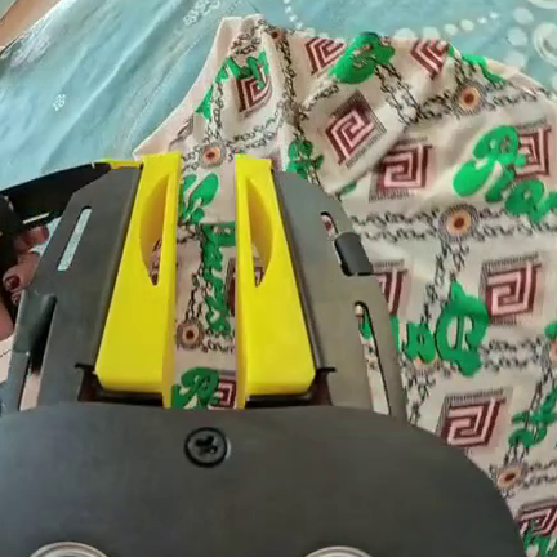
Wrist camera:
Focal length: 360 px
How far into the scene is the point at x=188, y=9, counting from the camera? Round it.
I'd say 30 centimeters.

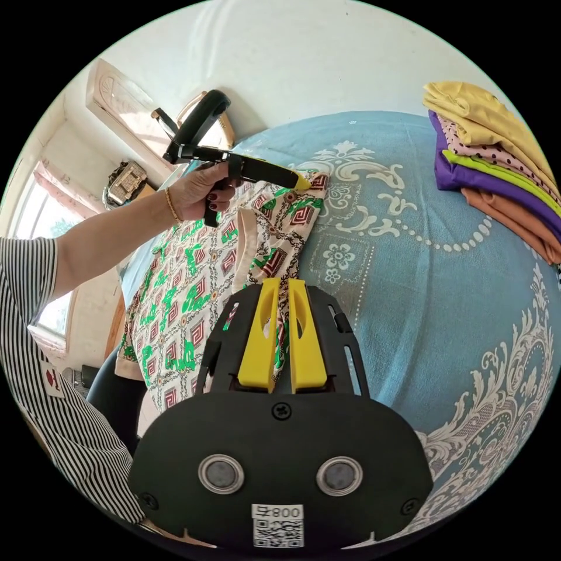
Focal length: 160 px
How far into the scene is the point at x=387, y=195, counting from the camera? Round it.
I'd say 19 centimeters.

